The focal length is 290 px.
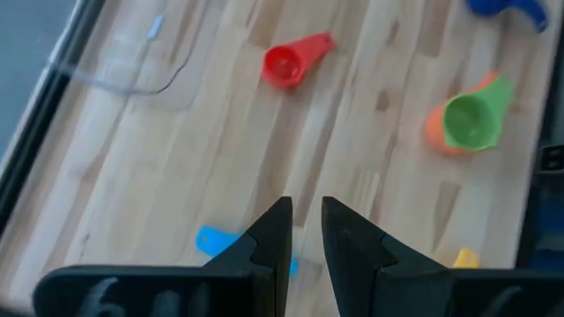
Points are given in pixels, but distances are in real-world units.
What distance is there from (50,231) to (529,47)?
796 millimetres

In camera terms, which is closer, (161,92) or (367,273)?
(367,273)

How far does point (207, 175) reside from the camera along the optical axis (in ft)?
1.385

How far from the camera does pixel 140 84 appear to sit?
0.436 m

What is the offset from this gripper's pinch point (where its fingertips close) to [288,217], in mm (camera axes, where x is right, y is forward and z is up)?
(-9, -23, 2)

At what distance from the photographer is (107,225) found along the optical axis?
1.336ft

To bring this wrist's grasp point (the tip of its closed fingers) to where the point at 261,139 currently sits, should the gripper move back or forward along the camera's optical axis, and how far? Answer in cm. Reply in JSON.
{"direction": "forward", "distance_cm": 32.2}

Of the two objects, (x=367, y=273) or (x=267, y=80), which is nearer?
(x=367, y=273)

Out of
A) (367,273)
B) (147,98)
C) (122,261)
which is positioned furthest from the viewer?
(147,98)

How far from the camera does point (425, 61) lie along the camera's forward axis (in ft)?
1.503

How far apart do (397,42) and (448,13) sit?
0.104 metres

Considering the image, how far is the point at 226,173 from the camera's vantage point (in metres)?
0.424

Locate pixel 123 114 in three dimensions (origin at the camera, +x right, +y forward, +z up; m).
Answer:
(-0.243, 0.429, 0.070)

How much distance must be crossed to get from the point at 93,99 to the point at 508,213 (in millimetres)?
656

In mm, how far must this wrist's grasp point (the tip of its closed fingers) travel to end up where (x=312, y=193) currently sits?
318

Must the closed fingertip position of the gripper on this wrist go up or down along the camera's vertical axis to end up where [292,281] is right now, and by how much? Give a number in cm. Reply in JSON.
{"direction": "down", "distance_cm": 15.3}

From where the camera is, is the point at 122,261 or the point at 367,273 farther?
the point at 122,261

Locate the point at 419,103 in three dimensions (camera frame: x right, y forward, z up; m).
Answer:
(0.214, 0.448, 0.091)

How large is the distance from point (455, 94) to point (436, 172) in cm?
13.1

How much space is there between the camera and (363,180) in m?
0.429

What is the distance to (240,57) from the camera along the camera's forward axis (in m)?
0.448

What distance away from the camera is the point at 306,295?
40.5 cm

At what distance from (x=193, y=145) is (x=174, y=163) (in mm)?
37

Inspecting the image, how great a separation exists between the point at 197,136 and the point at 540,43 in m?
0.579

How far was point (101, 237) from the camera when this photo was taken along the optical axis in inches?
15.94

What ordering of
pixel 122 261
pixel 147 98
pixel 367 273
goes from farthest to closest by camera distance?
1. pixel 147 98
2. pixel 122 261
3. pixel 367 273

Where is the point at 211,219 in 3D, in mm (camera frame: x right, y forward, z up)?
(-105, 414, -85)
